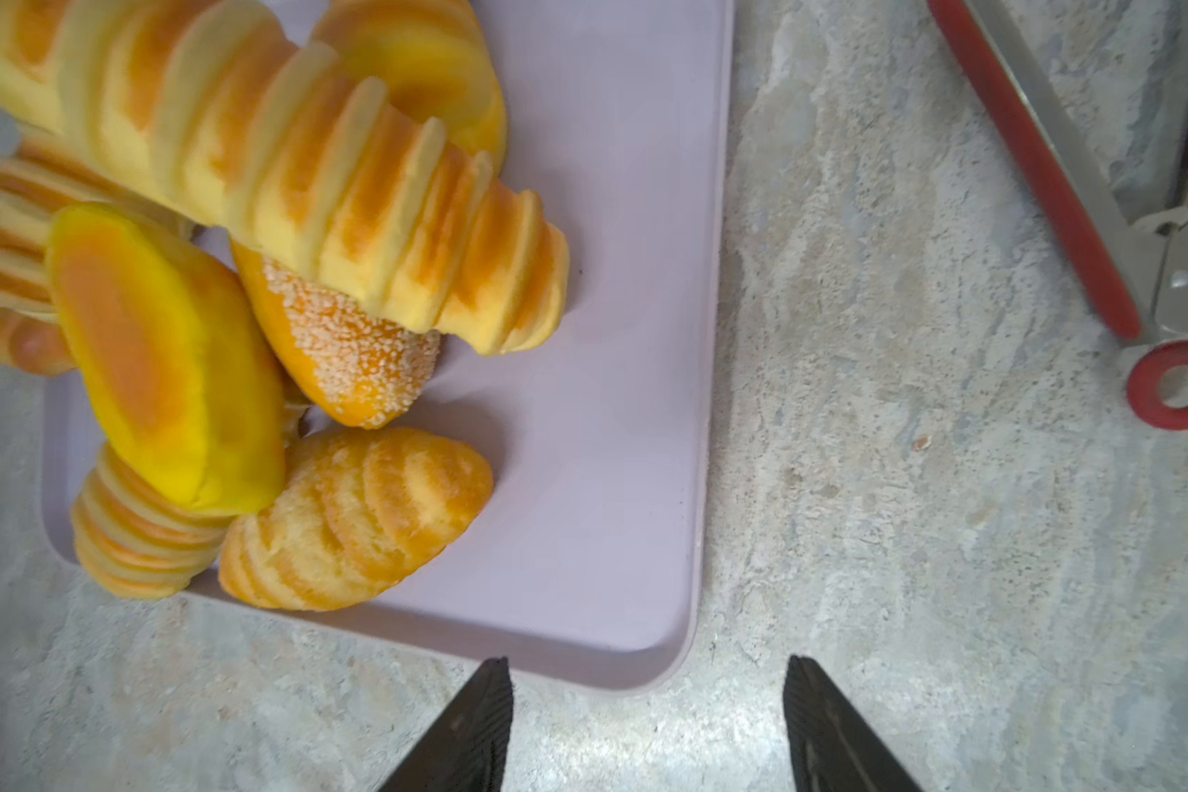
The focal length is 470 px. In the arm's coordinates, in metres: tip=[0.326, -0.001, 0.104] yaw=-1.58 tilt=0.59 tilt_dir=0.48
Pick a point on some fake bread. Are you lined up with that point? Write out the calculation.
Fake bread: pixel (290, 164)
Spot straight below the gripper: (703, 582)
Offset right in the image: about -0.093 m
Offset up in the image: about 0.113 m
Image right, in the arm's axes = (cos(yaw), sin(yaw)) = (cos(-1.58), sin(-1.58)) = (-0.009, -1.000)
Image up, in the arm's axes = (-sin(yaw), cos(yaw)) = (1.000, -0.009)
Move = offset right * image right + offset up * image up = -0.093 * (-0.009, -1.000) + 0.113 * (1.000, -0.009) = (0.114, 0.092) m
Goal = tip + move = (0.326, -0.001) + (0.114, 0.092) = (0.440, 0.091) m
Distance to move = sqrt(0.114^2 + 0.092^2) = 0.146 m
Lined up (within 0.02 m)? 0.146 >= 0.02, so no
